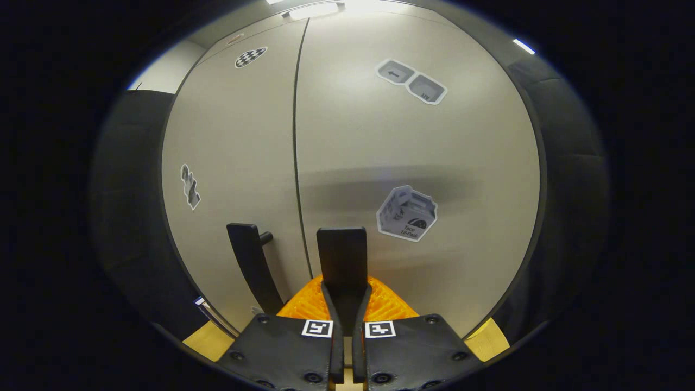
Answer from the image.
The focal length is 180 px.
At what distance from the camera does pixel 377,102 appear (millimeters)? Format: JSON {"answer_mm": 119}
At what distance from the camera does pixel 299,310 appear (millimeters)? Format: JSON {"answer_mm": 75}
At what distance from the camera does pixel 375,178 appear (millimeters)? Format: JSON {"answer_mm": 130}
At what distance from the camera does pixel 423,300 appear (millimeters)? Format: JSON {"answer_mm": 147}
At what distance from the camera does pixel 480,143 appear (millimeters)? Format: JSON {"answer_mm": 116}
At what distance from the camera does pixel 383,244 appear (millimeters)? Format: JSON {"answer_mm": 138}
